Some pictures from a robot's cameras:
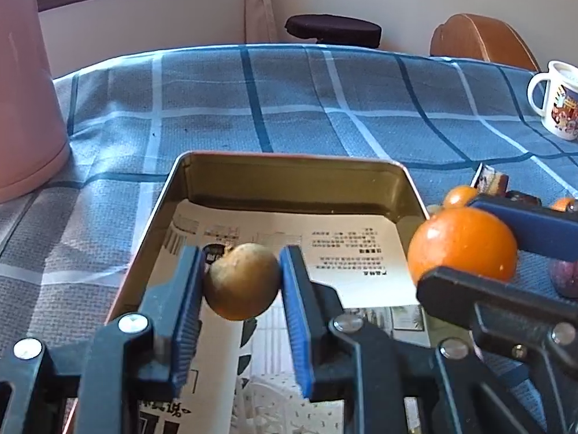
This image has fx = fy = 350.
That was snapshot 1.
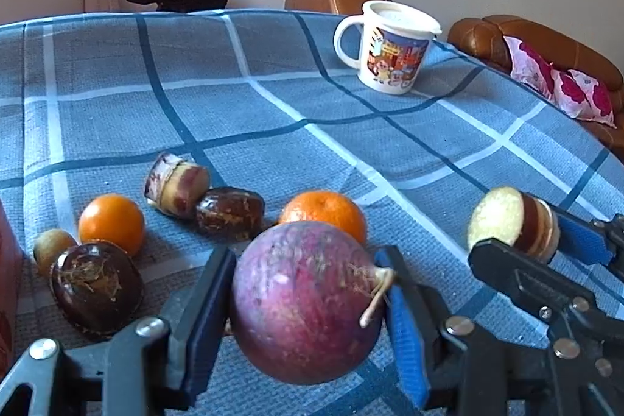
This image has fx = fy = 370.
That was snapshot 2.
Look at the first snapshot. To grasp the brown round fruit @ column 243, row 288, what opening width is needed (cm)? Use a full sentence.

To fit around the brown round fruit @ column 243, row 288, the fingers should spread 2.7 cm.

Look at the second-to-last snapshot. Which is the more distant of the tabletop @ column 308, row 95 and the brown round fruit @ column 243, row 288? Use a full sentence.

Measured from the camera, the farther of the tabletop @ column 308, row 95 and the brown round fruit @ column 243, row 288 is the tabletop.

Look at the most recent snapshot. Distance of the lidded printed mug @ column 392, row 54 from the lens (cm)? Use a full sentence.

In camera coordinates, the lidded printed mug @ column 392, row 54 has a depth of 42.1 cm.

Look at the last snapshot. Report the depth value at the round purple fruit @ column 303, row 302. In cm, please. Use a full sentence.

The round purple fruit @ column 303, row 302 has a depth from the camera of 8.8 cm.

